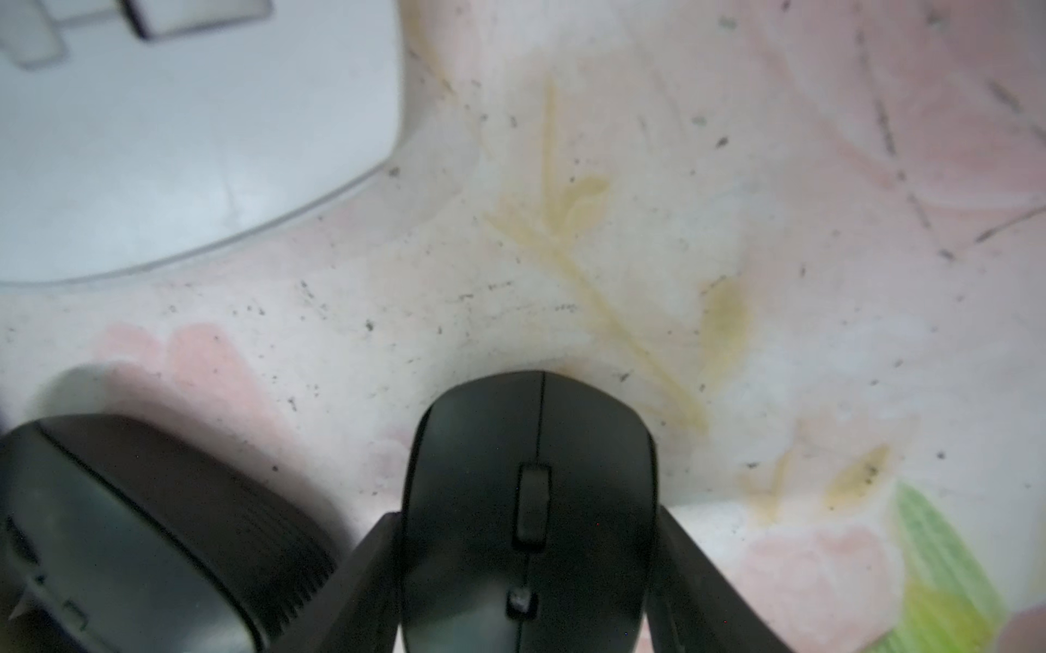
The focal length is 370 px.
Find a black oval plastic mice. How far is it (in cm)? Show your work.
Location: (531, 491)
Endpoints: (403, 512), (656, 512)
Size in pixels = 656 - 403 = 253 px
Actual size ~ 5.6 cm
Distance = focal length * actual size / size in pixels = 370 * 5.6 / 253 = 8.2 cm
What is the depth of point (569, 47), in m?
0.067
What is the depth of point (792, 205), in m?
0.074
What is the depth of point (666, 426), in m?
0.093
